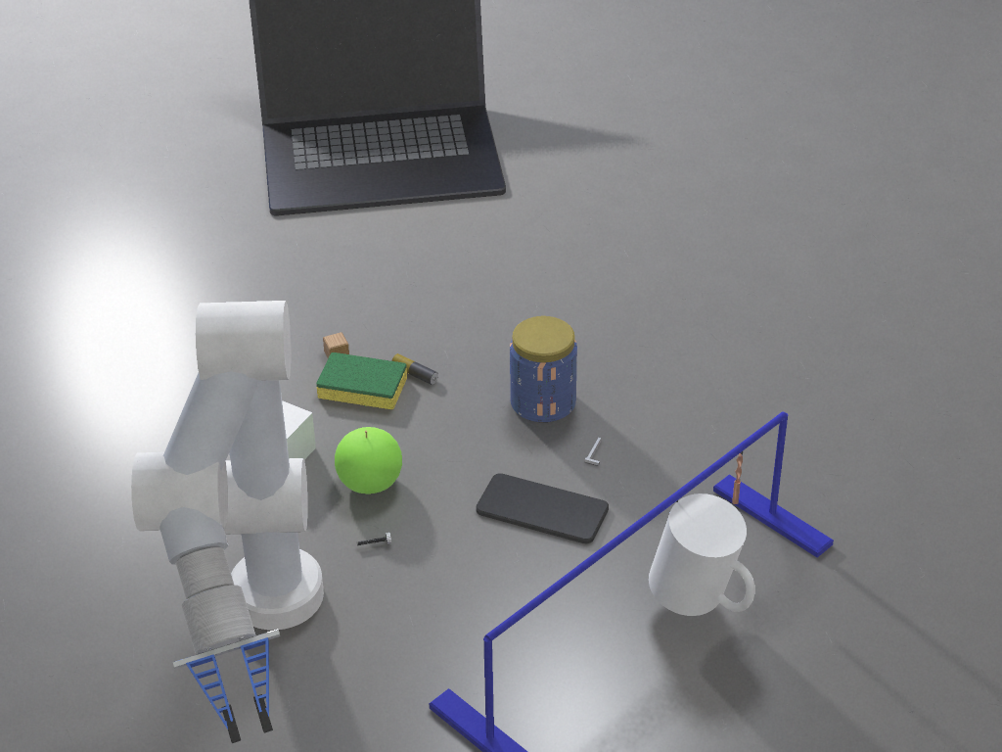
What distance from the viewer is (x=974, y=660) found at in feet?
6.750

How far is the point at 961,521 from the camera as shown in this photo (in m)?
2.222

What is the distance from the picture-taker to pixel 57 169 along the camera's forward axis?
9.221 ft

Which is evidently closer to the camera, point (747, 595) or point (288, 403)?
point (747, 595)

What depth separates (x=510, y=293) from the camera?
8.425 ft

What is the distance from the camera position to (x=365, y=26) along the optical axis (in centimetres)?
283.0

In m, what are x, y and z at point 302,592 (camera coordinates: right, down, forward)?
(-0.225, 0.246, 2.099)

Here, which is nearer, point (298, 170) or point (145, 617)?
point (145, 617)

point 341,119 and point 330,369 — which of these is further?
point 341,119

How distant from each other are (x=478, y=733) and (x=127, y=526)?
21.17 inches

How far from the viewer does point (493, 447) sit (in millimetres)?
2329

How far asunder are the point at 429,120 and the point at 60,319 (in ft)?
2.230

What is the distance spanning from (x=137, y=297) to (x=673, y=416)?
2.528ft

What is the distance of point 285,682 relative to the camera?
2.044 meters

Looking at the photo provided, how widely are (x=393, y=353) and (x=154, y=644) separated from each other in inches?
22.23

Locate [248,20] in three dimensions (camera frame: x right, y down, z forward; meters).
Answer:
(-0.430, -0.605, 3.146)

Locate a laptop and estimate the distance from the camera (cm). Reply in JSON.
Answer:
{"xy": [373, 103], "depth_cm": 288.6}

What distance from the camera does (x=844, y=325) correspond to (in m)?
2.506

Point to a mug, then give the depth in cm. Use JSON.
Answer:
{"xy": [700, 556], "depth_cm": 198.5}
